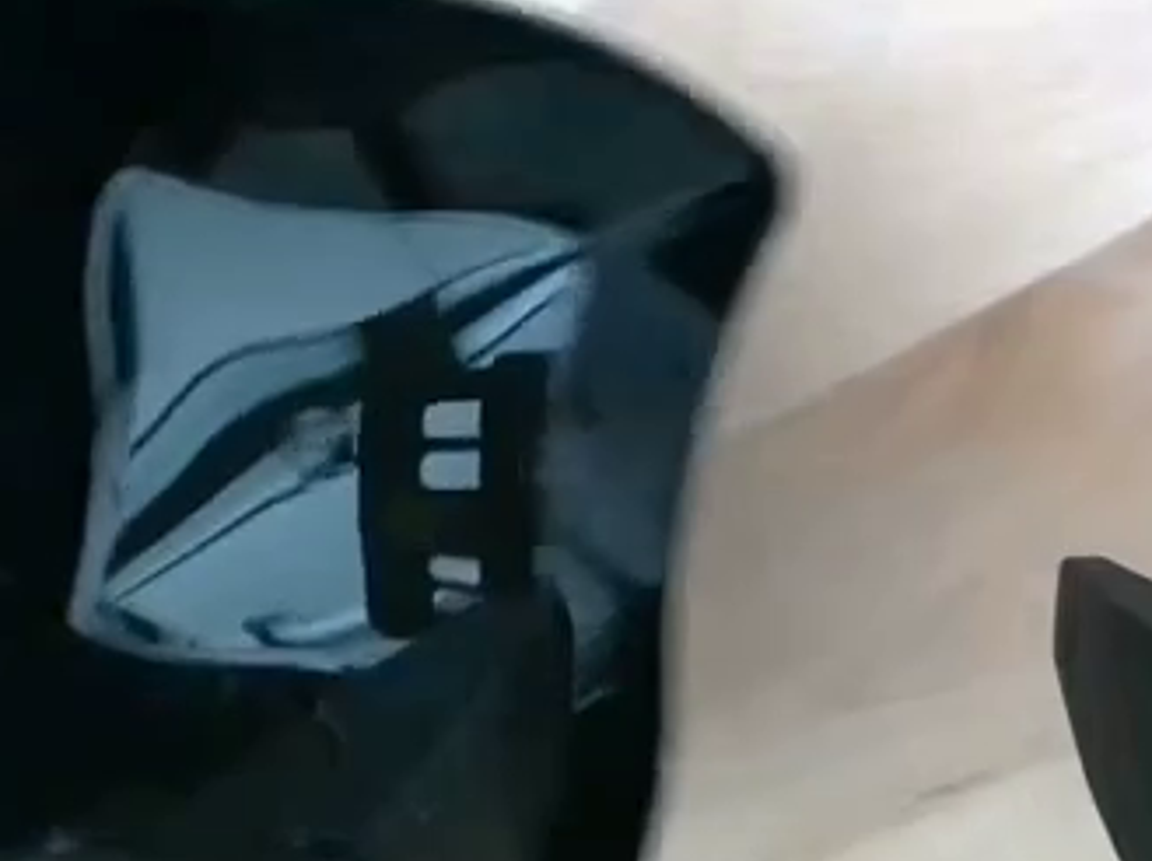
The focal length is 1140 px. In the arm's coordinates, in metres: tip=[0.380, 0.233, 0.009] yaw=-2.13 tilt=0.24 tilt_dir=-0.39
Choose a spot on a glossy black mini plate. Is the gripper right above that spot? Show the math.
Glossy black mini plate: at (204, 428)
Going straight down, the gripper lands at: (797, 562)
Error right in the image ≈ -0.062 m
Error up in the image ≈ 0.016 m
Image right, in the arm's axes = (cos(yaw), sin(yaw)) = (cos(-2.13), sin(-2.13)) = (-0.531, -0.848)
Image up, in the arm's axes = (-sin(yaw), cos(yaw)) = (0.848, -0.531)
Move = error right × image right + error up × image up = -0.062 × (-0.531, -0.848) + 0.016 × (0.848, -0.531) = (0.046, 0.044) m
New position = tip + move = (0.380, 0.233) + (0.046, 0.044) = (0.426, 0.277) m
Length of the move = √(0.046² + 0.044²) = 0.064 m
Lined up (within 0.02 m)? 0.064 ≥ 0.02, so no
